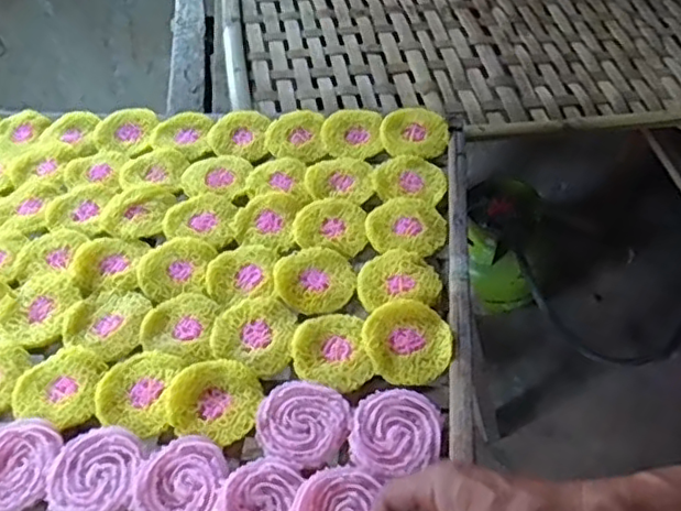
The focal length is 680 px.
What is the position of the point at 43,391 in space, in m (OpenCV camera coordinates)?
(-0.247, 0.113, 0.569)

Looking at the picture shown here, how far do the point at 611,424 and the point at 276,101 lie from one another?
1.007m

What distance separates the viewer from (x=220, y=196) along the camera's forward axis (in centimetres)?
72.4

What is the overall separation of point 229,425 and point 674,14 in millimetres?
940

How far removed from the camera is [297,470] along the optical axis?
1.718 ft

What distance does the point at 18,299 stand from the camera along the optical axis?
0.642 metres

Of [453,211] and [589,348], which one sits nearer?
[453,211]

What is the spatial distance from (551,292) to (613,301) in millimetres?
146

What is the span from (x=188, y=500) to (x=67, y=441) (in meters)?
0.112

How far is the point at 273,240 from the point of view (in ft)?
2.237

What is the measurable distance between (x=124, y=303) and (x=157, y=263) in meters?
0.049

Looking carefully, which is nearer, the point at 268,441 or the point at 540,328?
the point at 268,441

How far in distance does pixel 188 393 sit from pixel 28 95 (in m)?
1.130

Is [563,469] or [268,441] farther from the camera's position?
[563,469]

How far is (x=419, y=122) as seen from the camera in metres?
0.780

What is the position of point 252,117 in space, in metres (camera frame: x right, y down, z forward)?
(-0.104, -0.163, 0.806)

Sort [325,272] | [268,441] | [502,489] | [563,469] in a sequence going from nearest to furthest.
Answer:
1. [502,489]
2. [268,441]
3. [325,272]
4. [563,469]

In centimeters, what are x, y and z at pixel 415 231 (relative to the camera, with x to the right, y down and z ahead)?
(7.4, -2.3, 67.8)

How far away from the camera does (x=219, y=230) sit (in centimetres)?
69.4

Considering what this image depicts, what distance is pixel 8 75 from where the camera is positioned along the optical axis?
55.43 inches

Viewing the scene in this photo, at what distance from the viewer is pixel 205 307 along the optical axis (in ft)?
2.061

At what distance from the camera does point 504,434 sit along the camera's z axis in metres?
1.420

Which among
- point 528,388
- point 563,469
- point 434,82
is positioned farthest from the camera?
point 528,388
